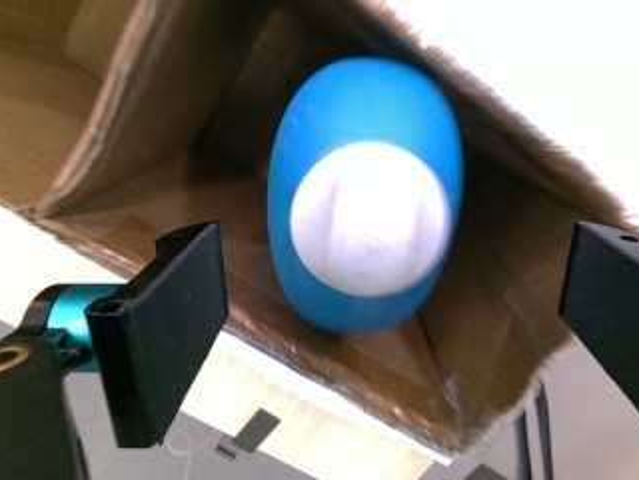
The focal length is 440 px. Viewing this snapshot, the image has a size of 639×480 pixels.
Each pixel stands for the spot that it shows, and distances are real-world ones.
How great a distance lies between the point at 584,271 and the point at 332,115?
0.068 metres

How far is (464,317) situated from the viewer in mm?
187

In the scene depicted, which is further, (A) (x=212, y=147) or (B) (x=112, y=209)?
(A) (x=212, y=147)

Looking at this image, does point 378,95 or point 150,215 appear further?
point 150,215

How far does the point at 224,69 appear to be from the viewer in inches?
8.53

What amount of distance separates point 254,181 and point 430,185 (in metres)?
0.180

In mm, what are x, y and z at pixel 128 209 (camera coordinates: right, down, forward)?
(-64, -11, 153)

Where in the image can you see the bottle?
[366,235]

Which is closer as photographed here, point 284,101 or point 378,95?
point 378,95

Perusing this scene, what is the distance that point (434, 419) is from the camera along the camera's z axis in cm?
14.9

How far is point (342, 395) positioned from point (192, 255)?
0.249 ft

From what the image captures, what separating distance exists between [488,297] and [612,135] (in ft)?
0.563

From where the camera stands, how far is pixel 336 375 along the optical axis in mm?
141

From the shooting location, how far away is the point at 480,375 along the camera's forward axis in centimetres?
15.8

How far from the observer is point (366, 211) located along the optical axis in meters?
0.102

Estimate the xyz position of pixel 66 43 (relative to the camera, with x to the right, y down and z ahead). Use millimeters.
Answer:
(-144, -113, 260)

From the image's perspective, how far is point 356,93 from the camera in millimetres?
105

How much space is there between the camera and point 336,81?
4.30 inches
